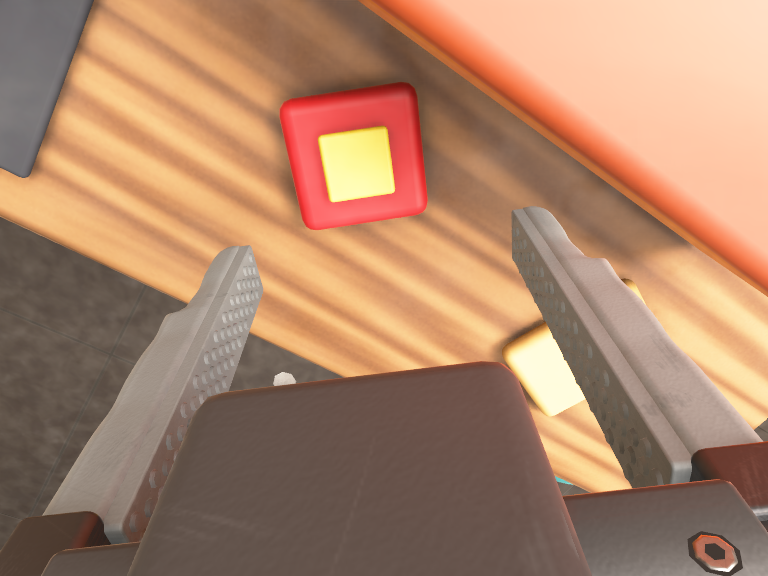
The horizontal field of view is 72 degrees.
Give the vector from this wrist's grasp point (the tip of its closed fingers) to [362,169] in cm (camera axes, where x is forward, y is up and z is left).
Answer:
(6.3, 4.0, 0.9)

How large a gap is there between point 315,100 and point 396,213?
0.061 m

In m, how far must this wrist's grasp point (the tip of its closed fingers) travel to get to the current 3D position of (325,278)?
0.110

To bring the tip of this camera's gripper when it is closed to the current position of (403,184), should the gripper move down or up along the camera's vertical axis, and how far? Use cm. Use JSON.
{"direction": "up", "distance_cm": 3.5}

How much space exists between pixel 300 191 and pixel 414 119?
0.195 feet

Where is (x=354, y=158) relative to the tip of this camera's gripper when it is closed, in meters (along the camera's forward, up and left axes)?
(0.060, 0.044, 0.012)

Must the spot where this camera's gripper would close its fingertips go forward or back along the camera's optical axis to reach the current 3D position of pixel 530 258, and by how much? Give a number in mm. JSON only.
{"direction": "back", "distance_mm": 26}

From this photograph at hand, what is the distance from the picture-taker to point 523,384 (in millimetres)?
304

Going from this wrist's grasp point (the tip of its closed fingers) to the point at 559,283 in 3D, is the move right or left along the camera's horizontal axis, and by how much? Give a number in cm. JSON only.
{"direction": "right", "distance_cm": 4.0}

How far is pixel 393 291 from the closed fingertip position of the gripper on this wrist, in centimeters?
11.3

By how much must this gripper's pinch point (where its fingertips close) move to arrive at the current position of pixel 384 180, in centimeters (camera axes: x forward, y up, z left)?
(6.6, 3.6, 0.0)

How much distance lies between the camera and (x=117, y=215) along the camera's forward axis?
25.0 centimetres

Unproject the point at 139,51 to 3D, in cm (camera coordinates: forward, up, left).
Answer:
(21.9, 9.7, 10.0)

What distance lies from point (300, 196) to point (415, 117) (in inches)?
2.43

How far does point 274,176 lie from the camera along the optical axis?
247 mm

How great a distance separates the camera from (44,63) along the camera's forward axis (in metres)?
0.213

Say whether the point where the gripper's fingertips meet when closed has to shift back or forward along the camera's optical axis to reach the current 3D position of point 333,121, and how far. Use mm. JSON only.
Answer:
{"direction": "forward", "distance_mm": 56}

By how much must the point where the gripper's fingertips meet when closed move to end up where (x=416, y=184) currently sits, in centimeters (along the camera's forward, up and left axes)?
(7.2, 3.5, -1.5)

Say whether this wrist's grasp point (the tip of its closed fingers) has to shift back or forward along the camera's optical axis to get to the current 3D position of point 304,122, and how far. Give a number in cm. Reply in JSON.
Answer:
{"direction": "forward", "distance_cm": 5.6}

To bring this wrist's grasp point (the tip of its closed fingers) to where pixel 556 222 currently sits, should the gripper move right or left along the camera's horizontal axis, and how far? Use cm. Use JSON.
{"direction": "right", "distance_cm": 4.9}
